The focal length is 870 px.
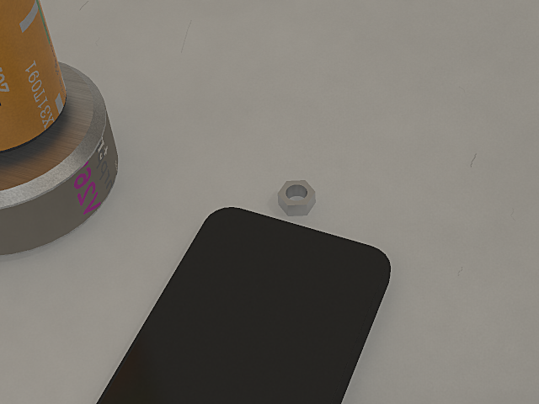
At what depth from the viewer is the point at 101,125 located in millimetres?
332

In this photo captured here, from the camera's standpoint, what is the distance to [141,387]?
0.284 m

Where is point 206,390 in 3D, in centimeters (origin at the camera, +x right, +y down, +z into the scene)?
(-2.0, 6.1, 28.2)

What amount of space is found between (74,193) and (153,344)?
0.068 meters

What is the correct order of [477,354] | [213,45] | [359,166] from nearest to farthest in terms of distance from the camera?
[477,354]
[359,166]
[213,45]

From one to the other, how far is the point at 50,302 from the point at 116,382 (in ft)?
0.162

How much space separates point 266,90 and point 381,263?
11.3cm

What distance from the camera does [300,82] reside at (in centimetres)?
39.1

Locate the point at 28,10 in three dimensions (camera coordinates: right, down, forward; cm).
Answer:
(-8.1, -6.4, 29.1)

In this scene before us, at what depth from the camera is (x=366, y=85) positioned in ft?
1.272

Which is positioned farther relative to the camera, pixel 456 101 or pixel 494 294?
pixel 456 101

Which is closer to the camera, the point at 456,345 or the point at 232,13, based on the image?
the point at 456,345

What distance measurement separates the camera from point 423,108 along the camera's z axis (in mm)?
376

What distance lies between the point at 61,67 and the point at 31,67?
5.1 centimetres

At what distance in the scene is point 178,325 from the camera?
0.982 feet

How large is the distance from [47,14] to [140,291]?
182 millimetres

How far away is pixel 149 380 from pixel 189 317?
27mm

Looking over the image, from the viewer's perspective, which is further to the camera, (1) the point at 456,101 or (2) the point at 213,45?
(2) the point at 213,45

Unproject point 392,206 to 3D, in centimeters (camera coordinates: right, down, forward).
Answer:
(4.8, 0.2, 34.1)

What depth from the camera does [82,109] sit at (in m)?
0.334

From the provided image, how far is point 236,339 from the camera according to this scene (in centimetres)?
29.4

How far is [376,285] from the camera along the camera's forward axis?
30.6cm

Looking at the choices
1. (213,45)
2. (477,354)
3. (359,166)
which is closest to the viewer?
(477,354)
